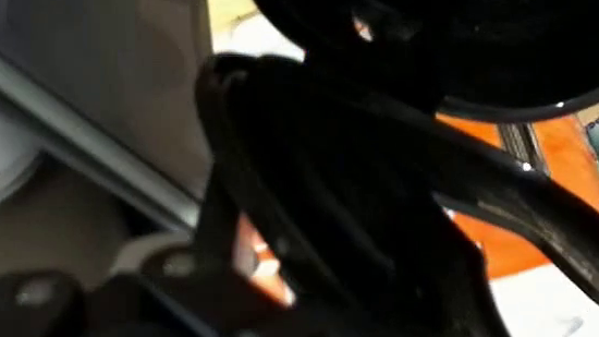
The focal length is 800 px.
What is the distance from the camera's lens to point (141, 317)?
0.12 metres

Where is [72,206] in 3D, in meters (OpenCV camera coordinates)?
(-0.063, 0.010, 0.225)

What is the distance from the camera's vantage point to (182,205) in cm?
20.4

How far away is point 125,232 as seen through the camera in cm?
23.0

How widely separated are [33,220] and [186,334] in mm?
129

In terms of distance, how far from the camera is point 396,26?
0.22 meters

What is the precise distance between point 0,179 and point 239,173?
87 millimetres

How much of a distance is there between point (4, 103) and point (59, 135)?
0.01 m

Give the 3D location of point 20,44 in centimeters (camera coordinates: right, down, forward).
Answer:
(-6.0, -2.7, 17.0)

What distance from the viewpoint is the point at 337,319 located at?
97 millimetres

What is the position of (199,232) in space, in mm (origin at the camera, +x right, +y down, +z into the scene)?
(-16, 10, 128)

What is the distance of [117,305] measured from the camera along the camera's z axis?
11.6 centimetres

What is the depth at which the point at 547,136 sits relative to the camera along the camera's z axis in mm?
473

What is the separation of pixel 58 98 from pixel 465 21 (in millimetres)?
121

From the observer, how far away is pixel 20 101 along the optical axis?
0.542ft

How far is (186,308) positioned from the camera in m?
0.11
